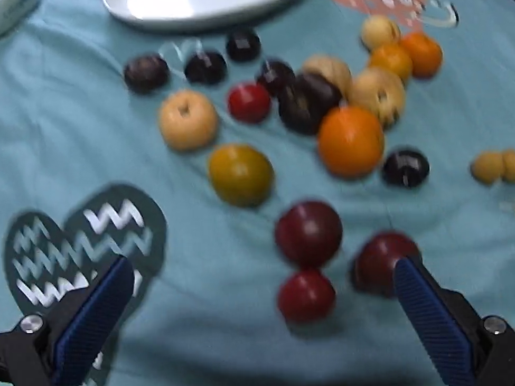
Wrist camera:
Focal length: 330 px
Q: If a caption for this image read 'the red cherry tomato at pixel 249,101 is on the right, the small yellow fruit at pixel 487,168 is on the left', would the caption contain an error?
A: yes
Q: Camera's view: is rightward or leftward the way to push the red cherry tomato at pixel 249,101 so it ends up touching the small yellow fruit at pixel 487,168?
A: rightward
